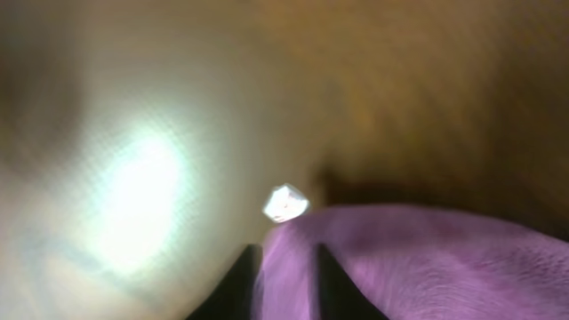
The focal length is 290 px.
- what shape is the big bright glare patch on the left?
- roughly a tall oval
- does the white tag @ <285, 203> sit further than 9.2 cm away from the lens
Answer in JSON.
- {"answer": true}
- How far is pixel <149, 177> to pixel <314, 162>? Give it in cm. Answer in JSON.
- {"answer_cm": 11.0}
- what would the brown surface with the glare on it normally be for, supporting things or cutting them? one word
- supporting
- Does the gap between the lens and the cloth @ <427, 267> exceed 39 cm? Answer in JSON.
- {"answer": false}
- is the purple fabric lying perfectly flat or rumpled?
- rumpled, with folds
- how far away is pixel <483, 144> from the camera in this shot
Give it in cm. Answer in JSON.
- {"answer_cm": 17.8}
